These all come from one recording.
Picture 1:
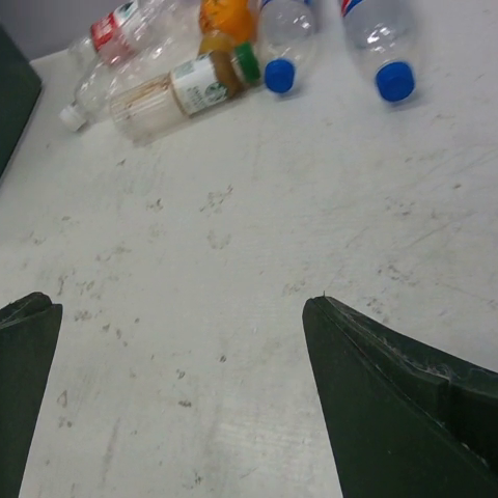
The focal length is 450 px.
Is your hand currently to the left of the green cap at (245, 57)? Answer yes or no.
Yes.

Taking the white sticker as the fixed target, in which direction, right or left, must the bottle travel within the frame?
Left.

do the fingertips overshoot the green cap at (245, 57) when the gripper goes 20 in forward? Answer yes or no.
Yes.

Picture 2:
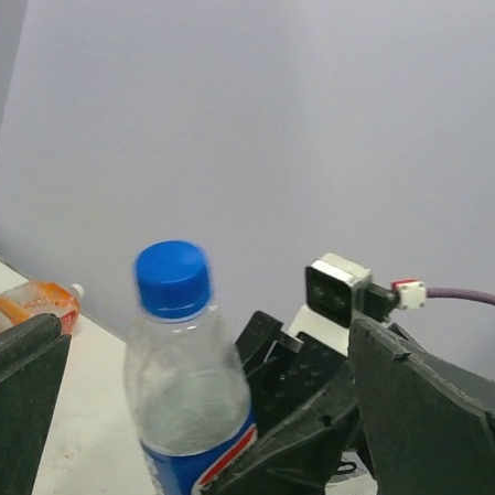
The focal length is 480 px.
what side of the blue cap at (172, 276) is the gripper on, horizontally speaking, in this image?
Right.

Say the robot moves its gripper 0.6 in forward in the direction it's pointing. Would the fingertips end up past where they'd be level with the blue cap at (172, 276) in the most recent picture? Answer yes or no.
No.

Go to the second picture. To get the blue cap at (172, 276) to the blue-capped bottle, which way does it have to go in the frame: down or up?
Down.

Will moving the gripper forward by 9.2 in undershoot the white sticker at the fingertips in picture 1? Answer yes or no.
Yes.

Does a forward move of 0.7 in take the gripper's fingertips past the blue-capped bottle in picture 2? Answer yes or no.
Yes.

